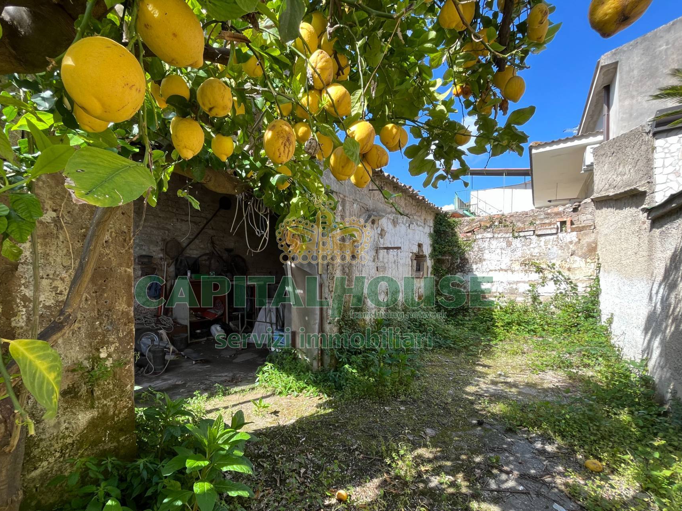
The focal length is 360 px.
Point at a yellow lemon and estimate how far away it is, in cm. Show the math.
Position in the image: (103, 79)
Edges: (71, 44), (135, 112)
Apparent size = √((135 - 71)² + (112 - 44)²) = 93 px
Actual size ≈ 10.1 cm
Distance = focal length · actual size / apparent size = 360 · 10.1 / 93 = 39.1 cm
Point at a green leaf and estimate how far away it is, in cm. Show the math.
Position in the image: (106, 177)
Edges: (63, 170), (153, 186)
Apparent size = √((153 - 63)² + (186 - 170)²) = 91 px
Actual size ≈ 9.3 cm
Distance = focal length · actual size / apparent size = 360 · 9.3 / 91 = 36.8 cm
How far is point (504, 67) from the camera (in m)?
0.573
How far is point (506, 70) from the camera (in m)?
0.568
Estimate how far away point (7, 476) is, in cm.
56.4
